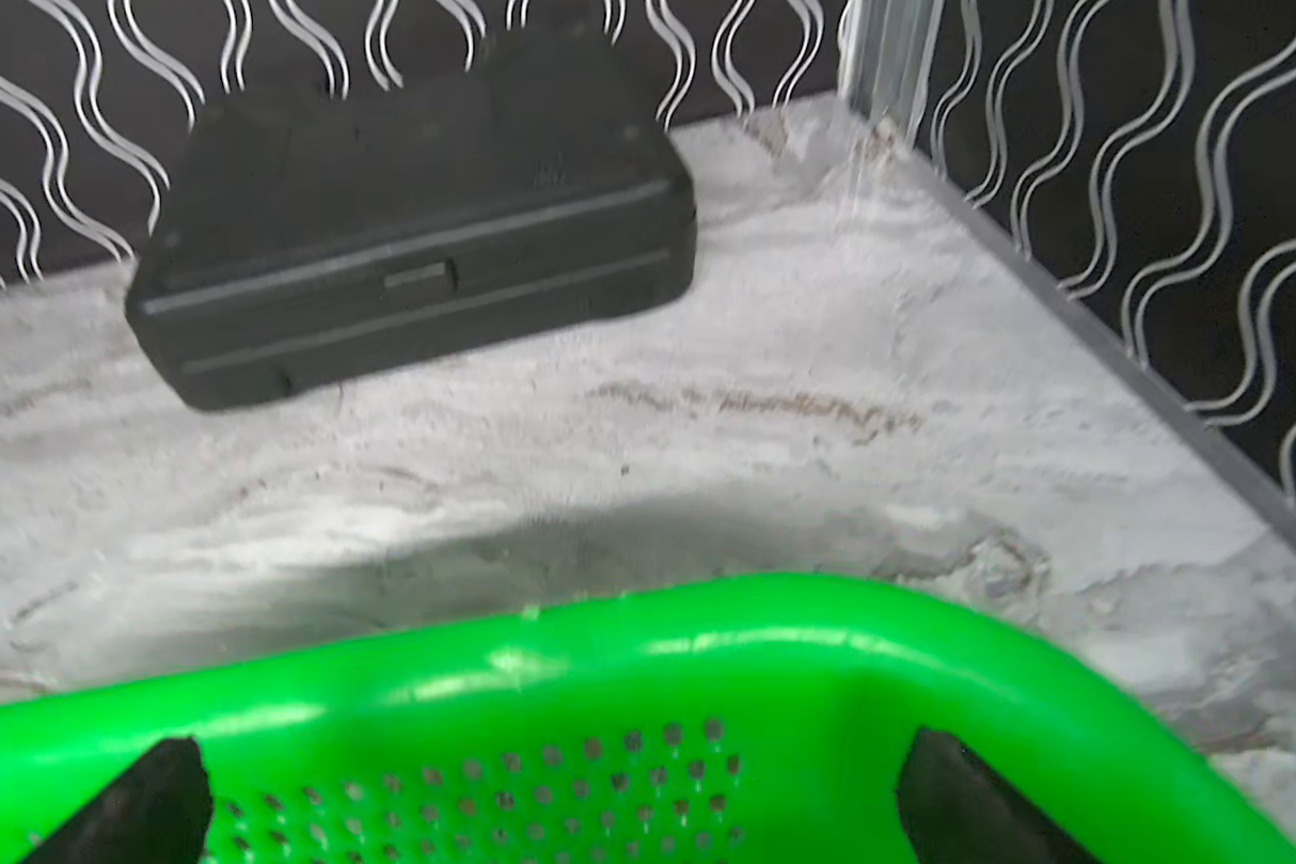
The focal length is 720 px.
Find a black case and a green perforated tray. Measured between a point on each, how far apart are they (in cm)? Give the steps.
Black case: pixel (412, 234), depth ≈ 28.2 cm
Green perforated tray: pixel (566, 642), depth ≈ 12.1 cm
Difference across the image ≈ 11.1 cm
Depth difference = 28.2 - 12.1 = 16.1 cm
Distance = sqrt(difference across the image^2 + depth difference^2) = sqrt(11.1^2 + 16.1^2) = 19.6 cm
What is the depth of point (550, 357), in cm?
31.5
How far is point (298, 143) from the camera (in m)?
0.350
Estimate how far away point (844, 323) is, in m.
0.309
